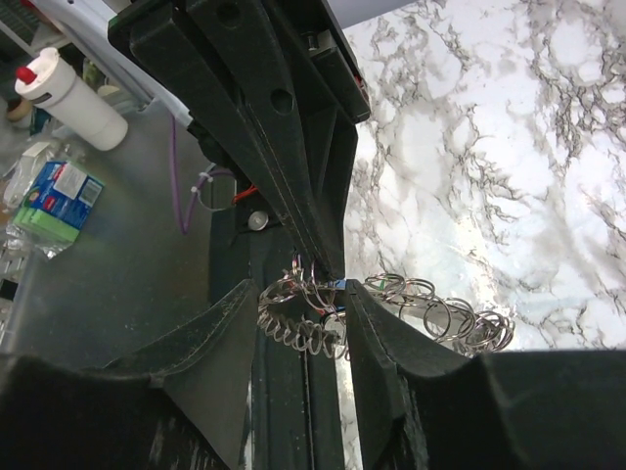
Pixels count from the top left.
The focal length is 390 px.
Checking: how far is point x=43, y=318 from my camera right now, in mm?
591mm.
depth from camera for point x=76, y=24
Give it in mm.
382mm.
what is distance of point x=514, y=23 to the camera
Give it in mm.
524mm.
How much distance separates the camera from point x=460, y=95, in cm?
50.4cm.
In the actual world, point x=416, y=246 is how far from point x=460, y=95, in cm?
22.3cm.
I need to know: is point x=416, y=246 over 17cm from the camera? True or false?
True.
